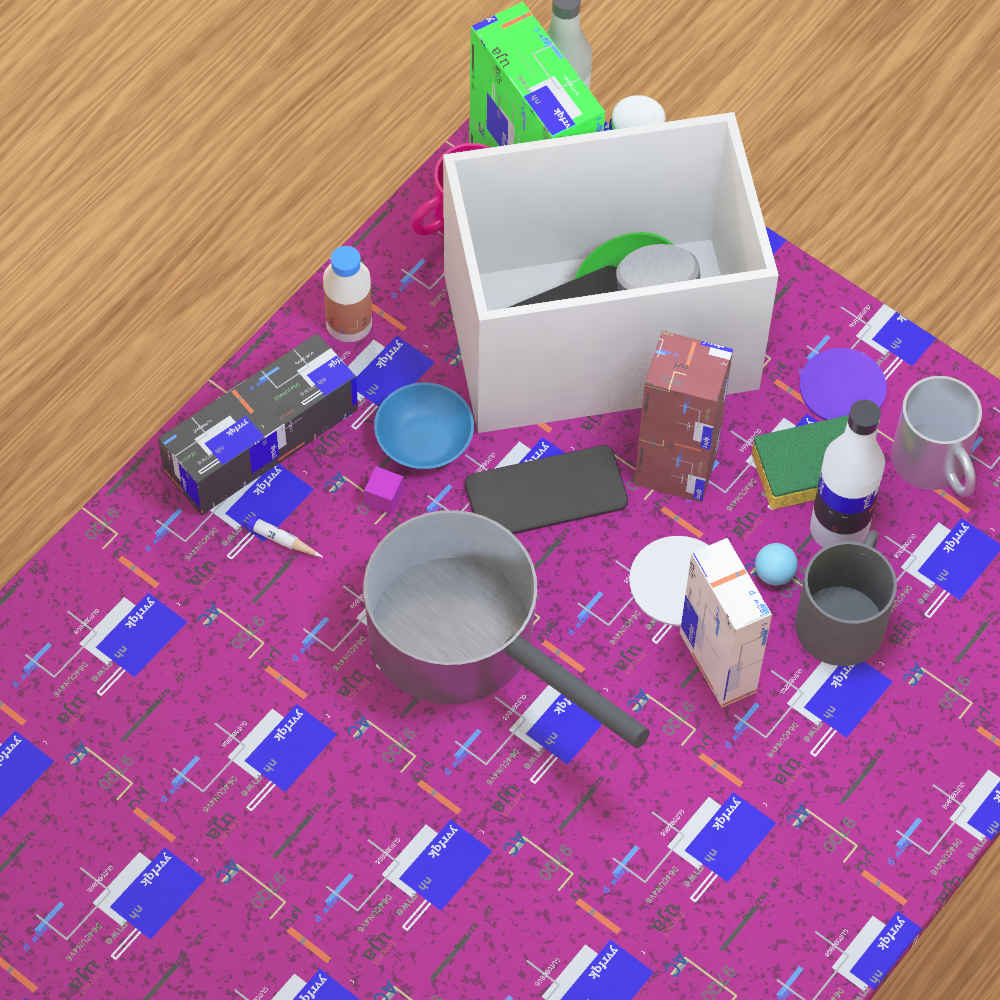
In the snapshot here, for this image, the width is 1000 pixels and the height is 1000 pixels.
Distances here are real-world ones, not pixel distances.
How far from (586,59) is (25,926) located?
1.076 m

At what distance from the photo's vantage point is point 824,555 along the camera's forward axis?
3.107 meters

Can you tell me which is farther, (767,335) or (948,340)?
(948,340)

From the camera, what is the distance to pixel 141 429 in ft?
13.328

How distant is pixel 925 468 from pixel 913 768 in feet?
1.045

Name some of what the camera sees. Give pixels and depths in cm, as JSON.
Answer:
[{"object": "block", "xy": [383, 490], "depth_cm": 319.6}, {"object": "box", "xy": [682, 415], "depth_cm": 309.0}]

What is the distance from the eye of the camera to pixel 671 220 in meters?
3.334

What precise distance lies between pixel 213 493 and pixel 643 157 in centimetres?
55.8

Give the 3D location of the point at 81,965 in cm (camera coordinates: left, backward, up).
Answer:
(39.6, -297.9, -44.1)

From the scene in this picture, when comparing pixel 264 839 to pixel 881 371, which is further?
pixel 881 371

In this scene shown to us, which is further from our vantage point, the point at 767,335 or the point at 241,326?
the point at 241,326

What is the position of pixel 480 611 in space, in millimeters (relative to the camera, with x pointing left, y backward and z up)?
(20, -3161, -112)

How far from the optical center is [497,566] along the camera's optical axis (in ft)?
10.411

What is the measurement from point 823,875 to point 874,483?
387 mm

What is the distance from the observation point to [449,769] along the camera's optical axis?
3.082 metres

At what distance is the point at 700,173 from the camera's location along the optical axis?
326.6 cm

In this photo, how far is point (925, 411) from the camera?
325.0 cm

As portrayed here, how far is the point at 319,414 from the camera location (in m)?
3.224
